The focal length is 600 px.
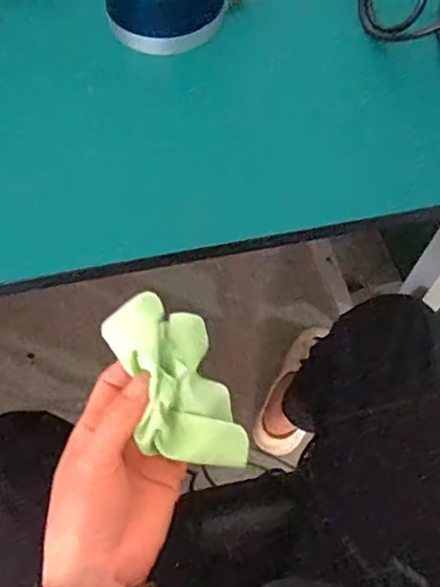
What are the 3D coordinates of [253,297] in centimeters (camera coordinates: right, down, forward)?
(6.7, 0.8, 121.3)

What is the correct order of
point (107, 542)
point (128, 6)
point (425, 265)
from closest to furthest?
1. point (107, 542)
2. point (128, 6)
3. point (425, 265)

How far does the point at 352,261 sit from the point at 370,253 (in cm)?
3.6

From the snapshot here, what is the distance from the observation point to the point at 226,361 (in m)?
1.156

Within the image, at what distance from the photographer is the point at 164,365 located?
361 millimetres

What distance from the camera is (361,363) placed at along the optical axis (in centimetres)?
65.2

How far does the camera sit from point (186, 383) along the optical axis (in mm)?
363

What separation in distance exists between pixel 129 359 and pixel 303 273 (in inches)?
35.40

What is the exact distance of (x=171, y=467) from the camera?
38.6cm

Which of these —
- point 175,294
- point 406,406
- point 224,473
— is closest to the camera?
point 406,406

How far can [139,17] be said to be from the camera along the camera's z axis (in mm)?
486

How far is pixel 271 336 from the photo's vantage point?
3.885 ft

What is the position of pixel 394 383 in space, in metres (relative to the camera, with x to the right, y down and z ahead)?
(0.177, 0.091, 0.618)

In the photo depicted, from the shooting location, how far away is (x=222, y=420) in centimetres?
38.2

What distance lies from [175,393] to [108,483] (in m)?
0.063

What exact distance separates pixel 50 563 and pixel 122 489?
0.181 feet

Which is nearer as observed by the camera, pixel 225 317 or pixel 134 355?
pixel 134 355

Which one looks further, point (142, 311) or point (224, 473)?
point (224, 473)

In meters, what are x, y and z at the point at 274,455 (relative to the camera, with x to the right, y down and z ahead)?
(0.090, 0.271, 1.015)

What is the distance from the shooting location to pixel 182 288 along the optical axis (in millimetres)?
1188

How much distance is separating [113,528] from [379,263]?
844mm

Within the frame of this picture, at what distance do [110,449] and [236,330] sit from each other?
84.8cm

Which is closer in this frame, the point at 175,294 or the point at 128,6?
the point at 128,6
